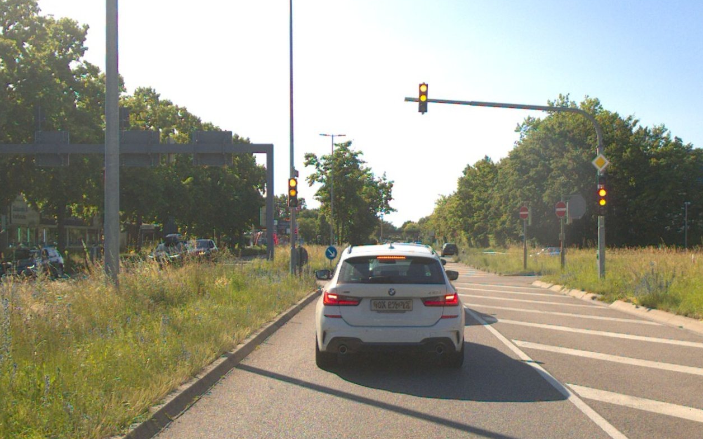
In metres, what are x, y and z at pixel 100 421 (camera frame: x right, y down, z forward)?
(-1.87, 1.44, 6.84)

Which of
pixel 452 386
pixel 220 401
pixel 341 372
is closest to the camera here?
pixel 220 401

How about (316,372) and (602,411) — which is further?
(316,372)

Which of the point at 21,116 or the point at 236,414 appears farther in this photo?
the point at 21,116

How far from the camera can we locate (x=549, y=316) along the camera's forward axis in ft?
61.7

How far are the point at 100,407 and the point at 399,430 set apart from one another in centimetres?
237

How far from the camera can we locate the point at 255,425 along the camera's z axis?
769cm

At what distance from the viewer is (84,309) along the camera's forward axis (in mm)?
12213

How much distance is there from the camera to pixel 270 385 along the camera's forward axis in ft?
32.1

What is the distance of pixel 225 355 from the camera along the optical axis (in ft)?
37.2

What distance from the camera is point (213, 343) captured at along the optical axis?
36.7 ft

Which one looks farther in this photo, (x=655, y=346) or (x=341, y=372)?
(x=655, y=346)

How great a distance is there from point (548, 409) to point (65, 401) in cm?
423

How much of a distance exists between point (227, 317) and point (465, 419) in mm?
6180

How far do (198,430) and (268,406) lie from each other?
3.86 ft

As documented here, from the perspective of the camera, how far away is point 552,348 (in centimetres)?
1300

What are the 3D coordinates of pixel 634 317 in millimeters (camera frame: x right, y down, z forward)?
(5901, 1956, 18488)

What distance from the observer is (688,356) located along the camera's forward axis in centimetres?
1227

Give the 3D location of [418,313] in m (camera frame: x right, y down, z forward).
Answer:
(0.77, 1.02, 10.30)

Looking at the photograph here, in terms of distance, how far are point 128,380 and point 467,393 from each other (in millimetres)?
3353

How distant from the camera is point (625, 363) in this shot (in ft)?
37.2

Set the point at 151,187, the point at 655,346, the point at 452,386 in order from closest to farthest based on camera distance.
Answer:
the point at 452,386 < the point at 655,346 < the point at 151,187

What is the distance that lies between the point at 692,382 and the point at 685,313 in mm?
8154
